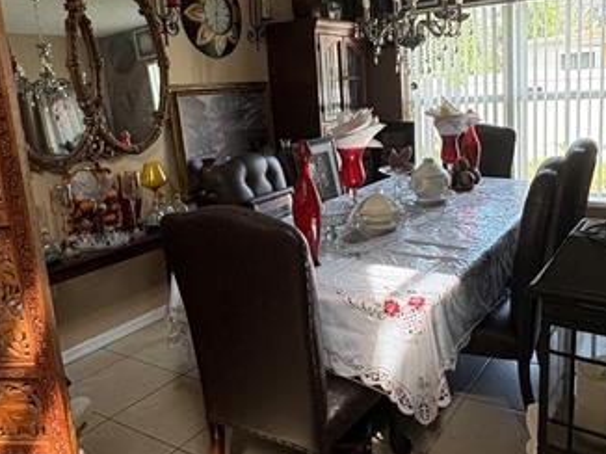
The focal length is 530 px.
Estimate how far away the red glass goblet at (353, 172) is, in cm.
287.5
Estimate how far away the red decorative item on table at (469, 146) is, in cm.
307.0
